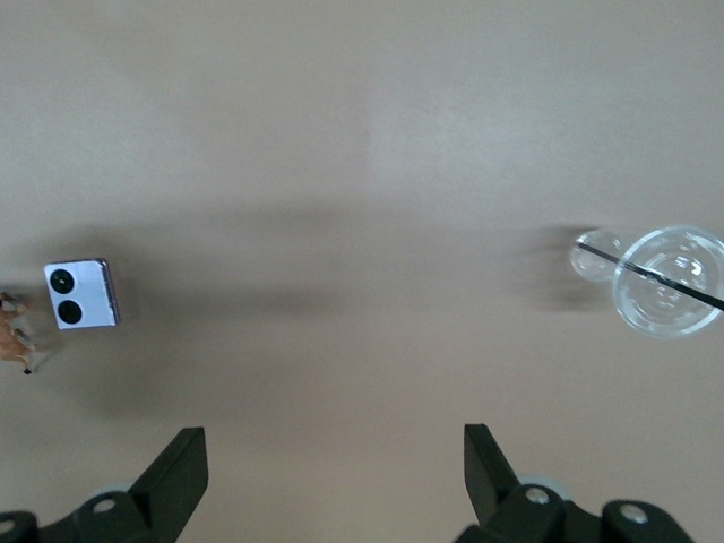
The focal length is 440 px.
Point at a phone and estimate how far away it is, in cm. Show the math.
Pixel: (80, 294)
Edges: (74, 260), (88, 327)
Span in pixels = √((88 − 74)² + (327 − 260)²) = 68 px
Physical span ≈ 8.5 cm
Depth = focal length × physical span / span in pixels = 440 × 8.5 / 68 = 55.0 cm
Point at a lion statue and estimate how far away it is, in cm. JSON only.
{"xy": [7, 350], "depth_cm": 55.0}
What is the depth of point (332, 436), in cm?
57.8
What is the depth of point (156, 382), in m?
0.577
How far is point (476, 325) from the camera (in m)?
0.532
